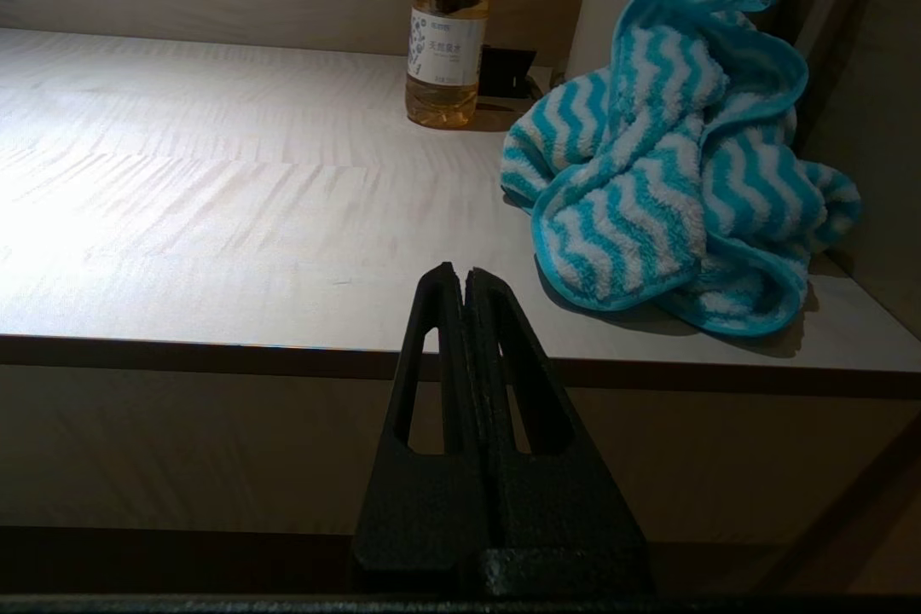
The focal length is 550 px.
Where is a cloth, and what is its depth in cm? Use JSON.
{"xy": [677, 203], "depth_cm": 27.8}
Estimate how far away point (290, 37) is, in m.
0.664
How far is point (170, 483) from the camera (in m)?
0.320
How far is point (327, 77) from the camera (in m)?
0.595
